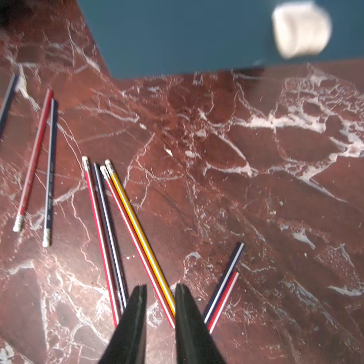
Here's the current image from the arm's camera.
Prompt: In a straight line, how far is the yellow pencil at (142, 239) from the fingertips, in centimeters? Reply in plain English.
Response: Measured at the fingertips, my distance to the yellow pencil at (142, 239) is 14.6 cm.

